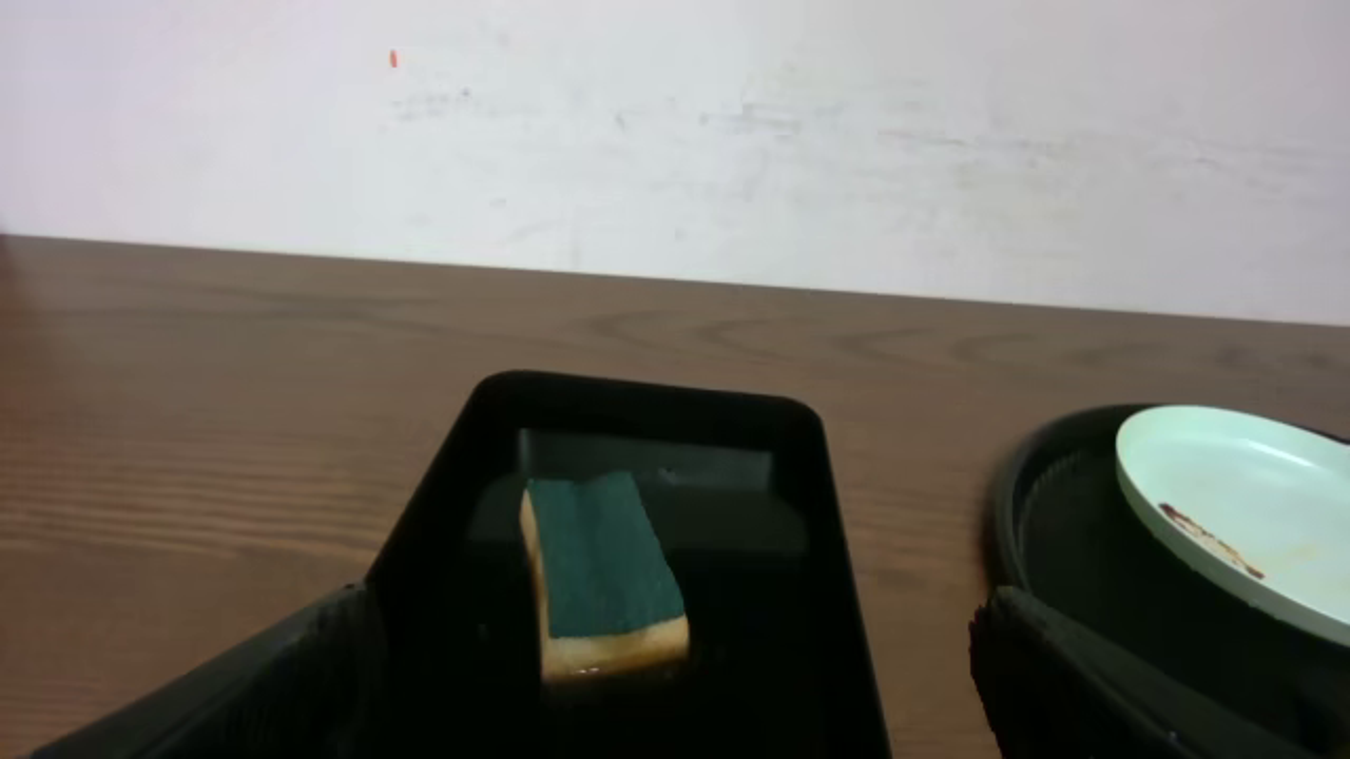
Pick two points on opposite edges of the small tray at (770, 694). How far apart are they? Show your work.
Real span: about 19.2 cm
Opposite edges: (376, 565), (849, 565)
Apparent span = 849 - 376 = 473 px
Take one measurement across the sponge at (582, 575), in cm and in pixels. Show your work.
Real span: about 5.3 cm
Opposite edges: (534, 582), (665, 564)
Apparent span = sqrt((665 - 534)^2 + (582 - 564)^2) = 132 px
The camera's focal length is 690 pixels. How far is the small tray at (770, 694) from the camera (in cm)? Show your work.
Distance from the camera = focal length * real span / apparent span = 690 * 19.2 / 473 = 28.0 cm
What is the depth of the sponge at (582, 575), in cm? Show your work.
Distance from the camera = focal length * real span / apparent span = 690 * 5.3 / 132 = 27.7 cm
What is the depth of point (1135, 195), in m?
0.618
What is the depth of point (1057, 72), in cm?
56.0
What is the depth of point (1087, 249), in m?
0.641
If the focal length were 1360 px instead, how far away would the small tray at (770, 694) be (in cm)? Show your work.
Distance from the camera = focal length * real span / apparent span = 1360 * 19.2 / 473 = 55.2 cm
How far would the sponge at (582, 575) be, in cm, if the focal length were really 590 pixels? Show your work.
Distance from the camera = focal length * real span / apparent span = 590 * 5.3 / 132 = 23.7 cm
